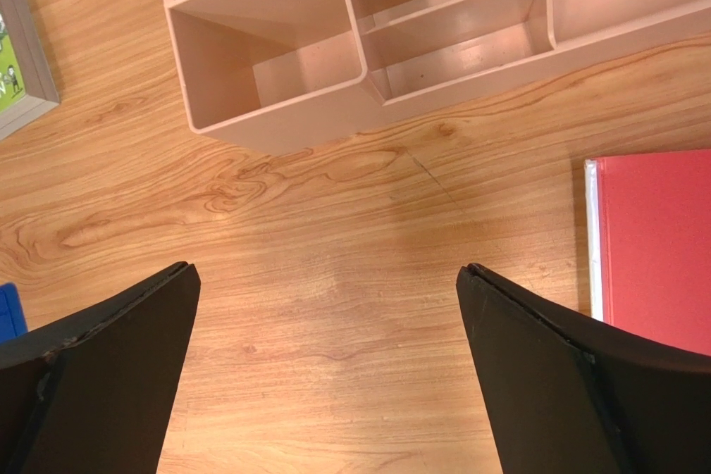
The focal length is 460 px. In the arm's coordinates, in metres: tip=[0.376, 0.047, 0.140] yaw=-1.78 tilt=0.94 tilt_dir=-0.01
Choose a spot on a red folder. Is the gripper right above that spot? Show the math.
Red folder: at (696, 252)
Where the gripper would land: (386, 254)
Offset right in the image ≈ 0.149 m
Offset up in the image ≈ 0.002 m
Image right, in the arm's axes = (cos(yaw), sin(yaw)) = (cos(-1.78), sin(-1.78)) = (-0.208, -0.978)
Image up, in the arm's axes = (-sin(yaw), cos(yaw)) = (0.978, -0.208)
Move = offset right · image right + offset up · image up = 0.149 · (-0.208, -0.978) + 0.002 · (0.978, -0.208) = (-0.029, -0.146) m
Goal = tip + move = (0.376, 0.047) + (-0.029, -0.146) = (0.347, -0.099) m
Length of the move = √((-0.029)² + (-0.146)²) = 0.149 m
Lined up (within 0.02 m)? 0.149 ≥ 0.02, so no
